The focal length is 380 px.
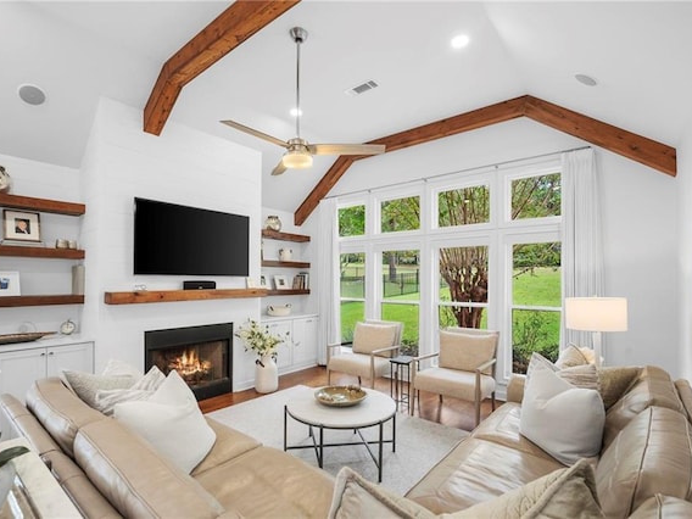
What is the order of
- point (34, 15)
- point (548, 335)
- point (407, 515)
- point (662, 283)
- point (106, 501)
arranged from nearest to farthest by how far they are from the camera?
point (407, 515), point (106, 501), point (34, 15), point (662, 283), point (548, 335)

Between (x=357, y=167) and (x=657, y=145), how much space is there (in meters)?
3.63

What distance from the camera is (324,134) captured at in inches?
203

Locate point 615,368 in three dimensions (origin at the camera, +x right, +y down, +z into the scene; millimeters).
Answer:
(1745, 708, 2543)

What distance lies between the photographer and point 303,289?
6.41 meters

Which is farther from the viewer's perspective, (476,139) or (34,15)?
(476,139)

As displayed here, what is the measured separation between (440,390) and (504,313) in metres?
1.53

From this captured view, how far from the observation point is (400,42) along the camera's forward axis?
10.8ft

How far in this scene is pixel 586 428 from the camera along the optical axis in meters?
2.04

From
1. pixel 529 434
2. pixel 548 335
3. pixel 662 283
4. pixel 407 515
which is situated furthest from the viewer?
pixel 548 335

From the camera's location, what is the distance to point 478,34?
129 inches

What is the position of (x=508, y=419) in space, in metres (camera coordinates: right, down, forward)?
(1.09, 1.08, 2.61)

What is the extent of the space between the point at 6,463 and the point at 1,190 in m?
3.47

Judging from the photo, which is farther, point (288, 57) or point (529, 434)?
point (288, 57)

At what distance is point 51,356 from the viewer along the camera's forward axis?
330 centimetres

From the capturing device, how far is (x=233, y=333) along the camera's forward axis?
4.71 meters

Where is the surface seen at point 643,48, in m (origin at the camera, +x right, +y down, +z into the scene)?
(1.74, -1.24, 2.31)

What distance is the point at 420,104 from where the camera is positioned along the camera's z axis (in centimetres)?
443

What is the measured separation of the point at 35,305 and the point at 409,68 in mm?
4186

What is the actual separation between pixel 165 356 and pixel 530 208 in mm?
4507

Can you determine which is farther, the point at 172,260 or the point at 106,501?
the point at 172,260

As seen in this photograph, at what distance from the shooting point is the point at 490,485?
1.79 metres

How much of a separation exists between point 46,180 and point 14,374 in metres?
1.90
